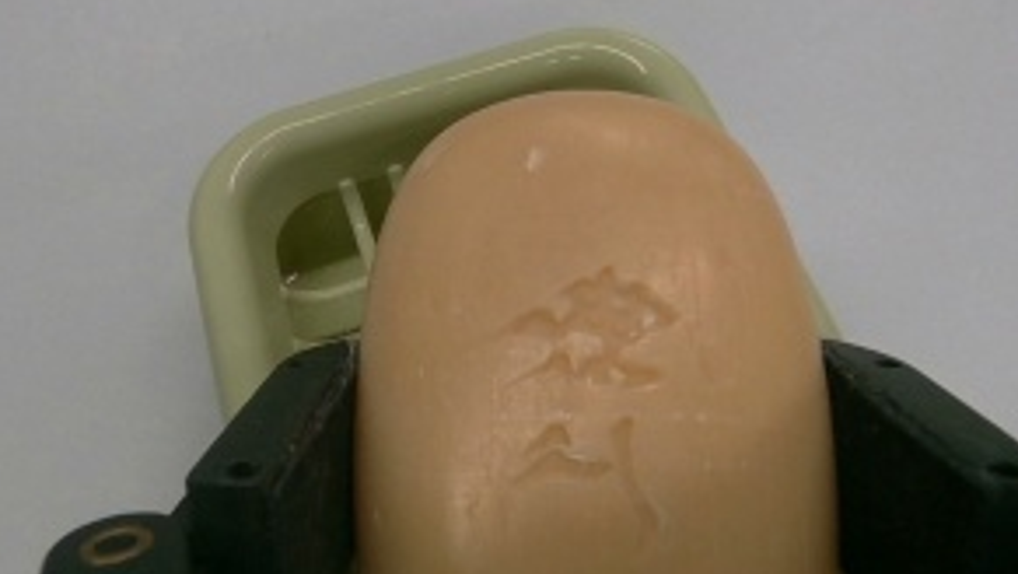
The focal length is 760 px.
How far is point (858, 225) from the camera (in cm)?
14.7
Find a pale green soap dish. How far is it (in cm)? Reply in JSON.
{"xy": [299, 180], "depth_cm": 12.3}
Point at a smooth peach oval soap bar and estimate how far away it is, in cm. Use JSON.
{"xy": [592, 446], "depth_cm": 7.4}
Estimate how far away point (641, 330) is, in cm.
7.8
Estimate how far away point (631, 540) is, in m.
0.072
